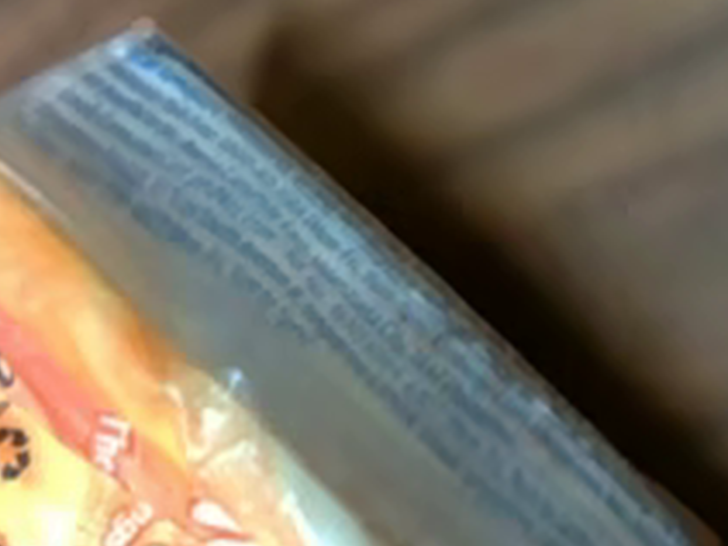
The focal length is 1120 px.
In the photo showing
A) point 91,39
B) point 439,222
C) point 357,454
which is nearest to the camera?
point 357,454

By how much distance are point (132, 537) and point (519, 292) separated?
3.9 cm

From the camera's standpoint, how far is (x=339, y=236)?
9.0 cm

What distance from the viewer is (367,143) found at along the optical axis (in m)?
0.104

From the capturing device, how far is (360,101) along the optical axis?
0.340 ft

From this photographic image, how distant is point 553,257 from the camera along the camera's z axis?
9.4 centimetres

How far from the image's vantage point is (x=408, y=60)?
99 millimetres

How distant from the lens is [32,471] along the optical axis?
106 millimetres

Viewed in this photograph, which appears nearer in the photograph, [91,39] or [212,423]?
[212,423]

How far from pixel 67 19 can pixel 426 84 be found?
0.155 ft

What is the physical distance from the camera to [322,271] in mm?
88

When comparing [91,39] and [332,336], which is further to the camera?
[91,39]

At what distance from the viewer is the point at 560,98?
0.089 m

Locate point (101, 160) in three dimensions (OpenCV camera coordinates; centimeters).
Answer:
(-1.9, -0.8, 9.3)

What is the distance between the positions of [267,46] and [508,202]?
0.029 meters

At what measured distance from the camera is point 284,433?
0.263ft

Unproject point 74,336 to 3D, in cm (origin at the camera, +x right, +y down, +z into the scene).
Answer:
(-2.0, 0.5, 8.8)

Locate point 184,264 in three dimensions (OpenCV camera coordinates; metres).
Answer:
(-0.013, 0.000, 0.088)

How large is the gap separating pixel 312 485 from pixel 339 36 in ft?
0.141

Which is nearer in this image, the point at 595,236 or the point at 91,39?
the point at 595,236

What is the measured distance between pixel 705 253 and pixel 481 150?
22 millimetres

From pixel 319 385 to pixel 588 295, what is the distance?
0.024 m

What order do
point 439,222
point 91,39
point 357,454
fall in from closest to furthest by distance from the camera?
point 357,454 < point 439,222 < point 91,39
